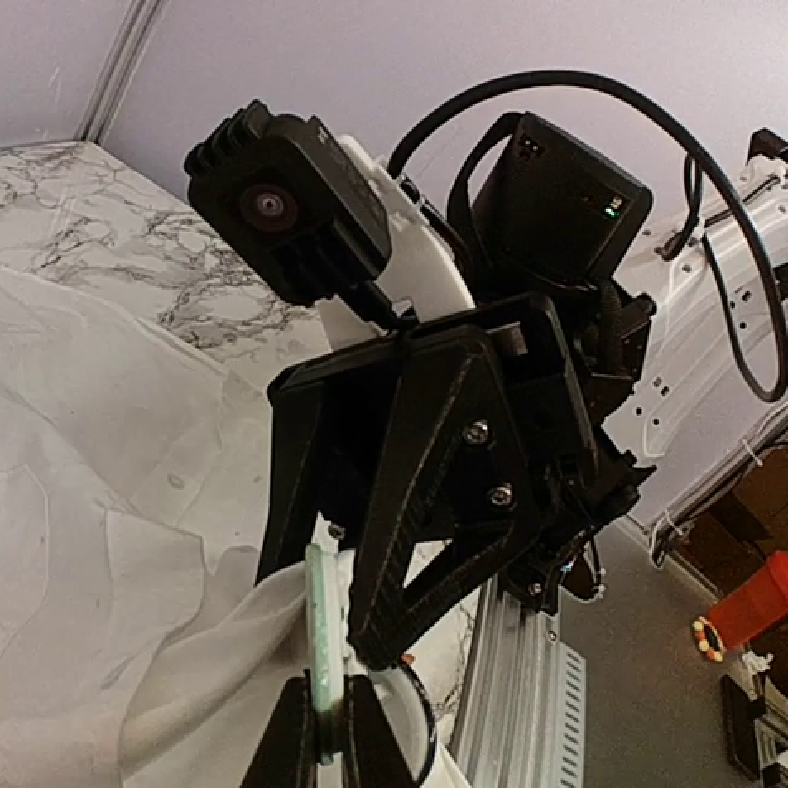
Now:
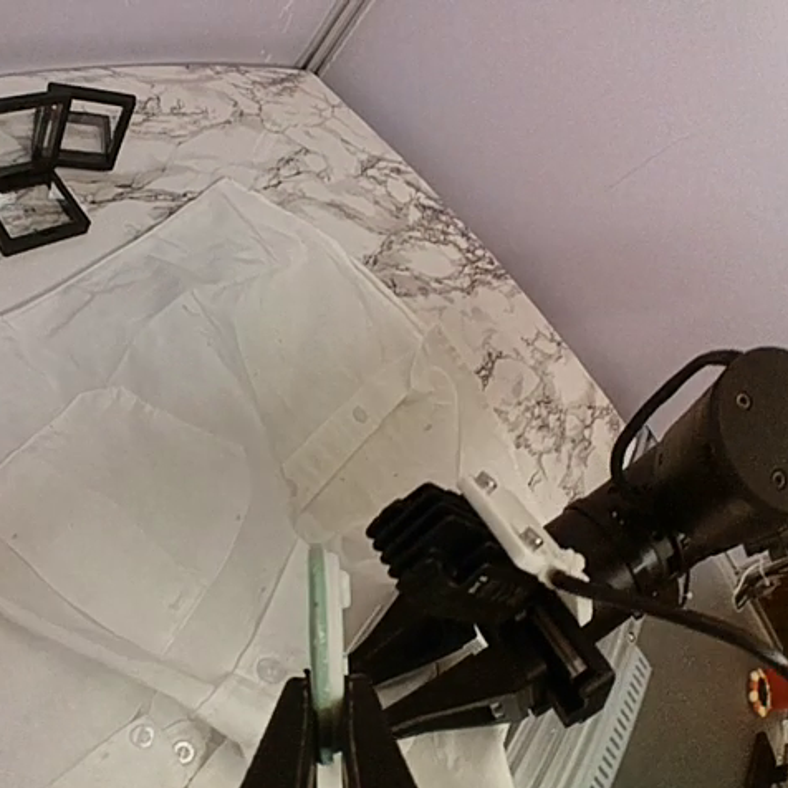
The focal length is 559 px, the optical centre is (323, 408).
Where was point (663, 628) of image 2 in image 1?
[582, 617]
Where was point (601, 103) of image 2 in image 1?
[383, 102]
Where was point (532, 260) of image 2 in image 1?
hidden
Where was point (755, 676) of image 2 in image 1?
[698, 625]
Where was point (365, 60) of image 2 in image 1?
[142, 118]
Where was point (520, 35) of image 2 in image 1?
[290, 55]
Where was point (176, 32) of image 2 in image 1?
out of view
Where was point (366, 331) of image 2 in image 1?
[168, 393]
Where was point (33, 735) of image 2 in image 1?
out of view
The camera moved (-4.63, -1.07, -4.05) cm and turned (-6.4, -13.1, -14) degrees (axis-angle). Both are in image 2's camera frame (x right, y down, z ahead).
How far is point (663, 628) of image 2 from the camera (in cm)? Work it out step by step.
In image 1: (582, 617)
Lens distortion: too large to triangulate
Estimated depth: about 49.0 cm
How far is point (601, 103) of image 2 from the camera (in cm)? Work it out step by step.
In image 1: (383, 102)
Lens distortion: too large to triangulate
Estimated depth: about 55.3 cm
